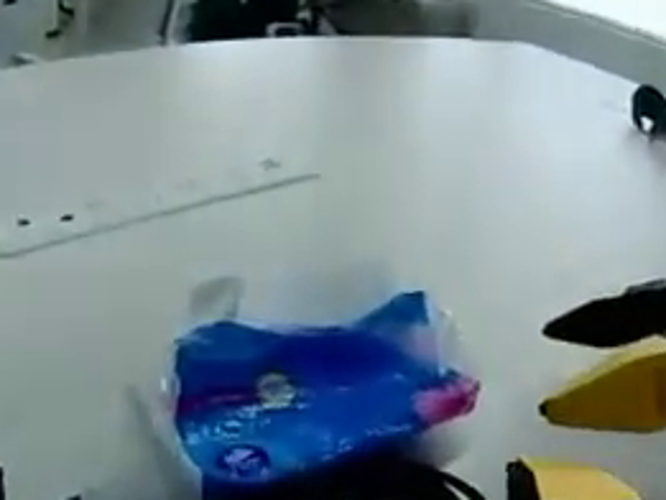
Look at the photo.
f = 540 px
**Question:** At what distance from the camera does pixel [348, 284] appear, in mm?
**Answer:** About 351 mm.

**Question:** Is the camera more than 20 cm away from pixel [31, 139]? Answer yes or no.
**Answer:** Yes.

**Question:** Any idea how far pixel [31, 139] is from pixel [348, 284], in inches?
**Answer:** About 14.8 in.

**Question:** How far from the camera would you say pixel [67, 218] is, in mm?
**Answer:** About 369 mm.

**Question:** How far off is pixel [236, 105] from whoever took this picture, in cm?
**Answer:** About 64.5 cm.

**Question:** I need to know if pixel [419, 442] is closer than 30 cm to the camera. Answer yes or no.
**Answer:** Yes.

